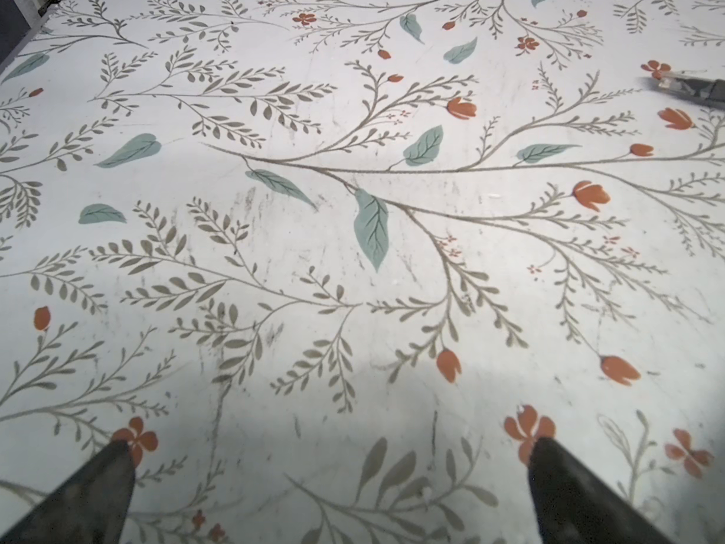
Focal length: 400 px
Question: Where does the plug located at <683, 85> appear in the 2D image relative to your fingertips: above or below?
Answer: Above.

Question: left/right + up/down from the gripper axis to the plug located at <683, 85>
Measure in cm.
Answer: Right: 18.2cm, up: 6.1cm.

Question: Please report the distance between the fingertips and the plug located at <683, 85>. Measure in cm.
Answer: Approximately 24.3cm.

